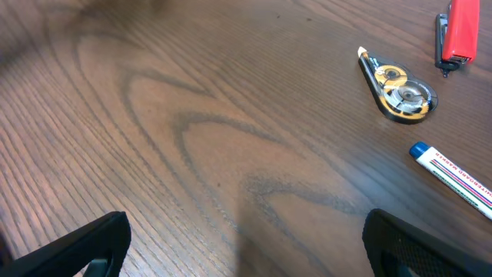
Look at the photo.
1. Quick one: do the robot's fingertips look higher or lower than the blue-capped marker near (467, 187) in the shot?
lower
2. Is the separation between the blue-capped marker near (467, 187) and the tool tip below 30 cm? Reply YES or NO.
YES
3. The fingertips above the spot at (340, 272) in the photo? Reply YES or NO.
YES
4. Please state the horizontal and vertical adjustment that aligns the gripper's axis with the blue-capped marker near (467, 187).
right by 16.0 cm / down by 3.5 cm
